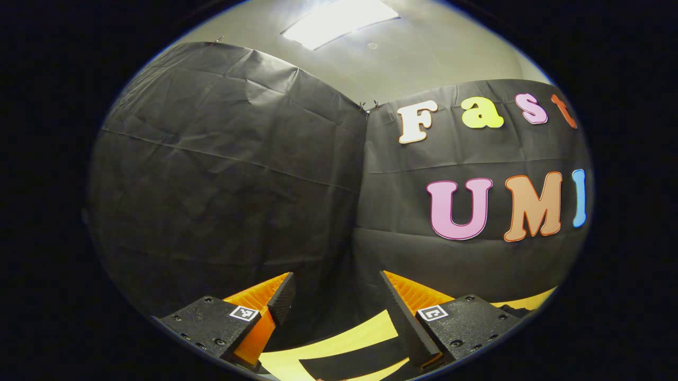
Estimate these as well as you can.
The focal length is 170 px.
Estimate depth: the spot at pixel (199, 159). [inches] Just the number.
15.1

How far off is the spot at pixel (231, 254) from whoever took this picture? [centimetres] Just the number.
43.4

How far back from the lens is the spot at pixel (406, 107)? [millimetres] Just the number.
901

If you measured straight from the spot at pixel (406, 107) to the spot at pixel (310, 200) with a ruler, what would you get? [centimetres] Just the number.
89.0

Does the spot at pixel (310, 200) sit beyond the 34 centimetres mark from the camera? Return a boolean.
True

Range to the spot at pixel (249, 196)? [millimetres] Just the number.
508

